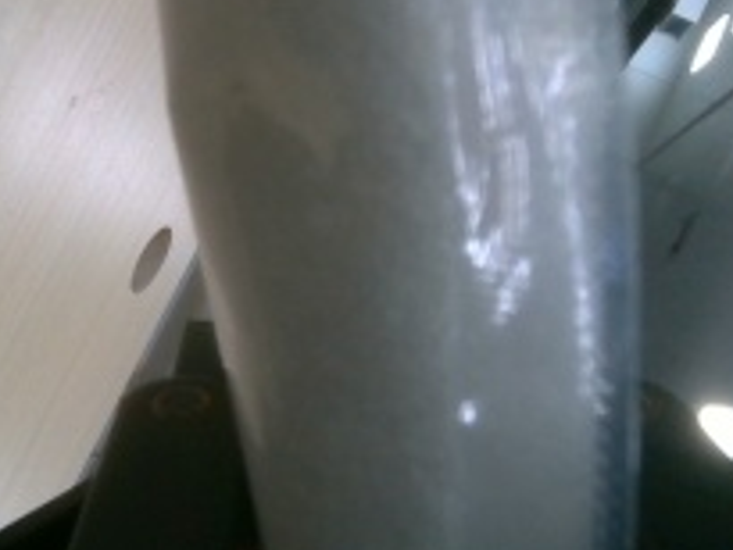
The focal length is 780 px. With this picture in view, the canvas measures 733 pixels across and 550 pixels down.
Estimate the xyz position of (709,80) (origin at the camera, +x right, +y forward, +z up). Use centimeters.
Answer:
(141.8, 334.9, 81.7)

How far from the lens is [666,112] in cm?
348.2

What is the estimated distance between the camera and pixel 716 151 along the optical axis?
3.257m

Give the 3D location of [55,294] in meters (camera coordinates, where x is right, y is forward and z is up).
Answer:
(-0.168, 0.405, -0.011)

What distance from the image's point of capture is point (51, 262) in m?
0.385

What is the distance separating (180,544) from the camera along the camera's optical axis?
0.061 m

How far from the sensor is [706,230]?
10.500 feet

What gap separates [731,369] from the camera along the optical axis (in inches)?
114.51

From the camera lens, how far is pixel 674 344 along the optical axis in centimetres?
317.7

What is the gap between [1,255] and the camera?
33.3 cm

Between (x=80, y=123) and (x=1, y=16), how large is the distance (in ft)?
0.300

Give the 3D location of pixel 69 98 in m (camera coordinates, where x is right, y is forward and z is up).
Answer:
(-0.131, 0.328, 0.078)

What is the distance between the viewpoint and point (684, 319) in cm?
316.3

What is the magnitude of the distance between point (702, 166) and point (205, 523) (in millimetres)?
3543
